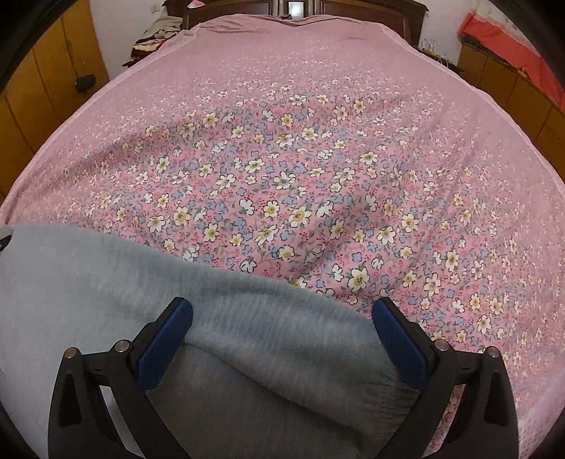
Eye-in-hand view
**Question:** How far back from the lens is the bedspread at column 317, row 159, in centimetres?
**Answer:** approximately 12.2 cm

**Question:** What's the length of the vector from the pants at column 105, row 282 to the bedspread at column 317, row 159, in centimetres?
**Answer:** approximately 13.8 cm

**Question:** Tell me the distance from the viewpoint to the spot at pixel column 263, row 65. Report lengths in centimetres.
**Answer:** approximately 24.5 cm

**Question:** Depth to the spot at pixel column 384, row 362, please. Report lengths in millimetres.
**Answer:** approximately 71 mm

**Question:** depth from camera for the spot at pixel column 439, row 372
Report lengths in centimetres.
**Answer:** approximately 4.2 cm

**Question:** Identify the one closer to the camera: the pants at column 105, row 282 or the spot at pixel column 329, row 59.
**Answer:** the pants at column 105, row 282

